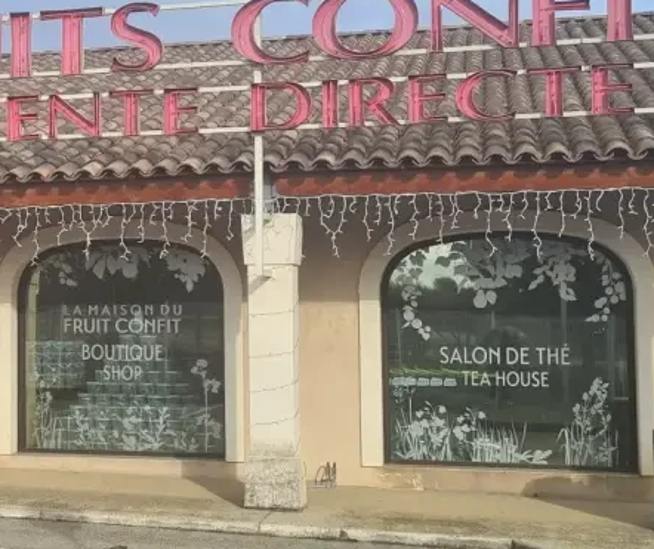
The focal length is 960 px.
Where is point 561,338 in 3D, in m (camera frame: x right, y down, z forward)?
(2.69, 0.73, 11.04)

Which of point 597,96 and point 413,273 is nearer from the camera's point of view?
point 597,96

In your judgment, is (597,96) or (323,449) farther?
(323,449)

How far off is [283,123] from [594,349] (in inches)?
175

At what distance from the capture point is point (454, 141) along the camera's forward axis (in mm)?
9622

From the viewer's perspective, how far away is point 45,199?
10.1 m

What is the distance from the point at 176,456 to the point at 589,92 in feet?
21.6

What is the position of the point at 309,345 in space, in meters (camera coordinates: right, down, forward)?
(-0.20, 0.84, 11.40)

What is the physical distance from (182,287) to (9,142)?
2.67 m

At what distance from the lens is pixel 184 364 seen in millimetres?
11894

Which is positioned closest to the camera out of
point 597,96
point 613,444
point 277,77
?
point 597,96

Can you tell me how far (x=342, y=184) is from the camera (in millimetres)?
9447

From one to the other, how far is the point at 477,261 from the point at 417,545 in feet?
12.3

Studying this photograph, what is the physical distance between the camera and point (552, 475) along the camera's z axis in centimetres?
1087

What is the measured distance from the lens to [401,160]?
9.20 metres

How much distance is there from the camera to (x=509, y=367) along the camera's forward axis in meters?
11.1

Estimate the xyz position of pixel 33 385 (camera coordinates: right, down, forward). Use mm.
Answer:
(-3766, 1421, 12318)

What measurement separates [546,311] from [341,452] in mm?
2894

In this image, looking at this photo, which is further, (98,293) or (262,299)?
(98,293)

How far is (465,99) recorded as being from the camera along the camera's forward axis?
942cm

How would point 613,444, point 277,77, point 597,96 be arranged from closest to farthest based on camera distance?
point 597,96 → point 613,444 → point 277,77

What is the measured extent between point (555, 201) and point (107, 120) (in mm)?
5592

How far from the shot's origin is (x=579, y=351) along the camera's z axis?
11.0 m
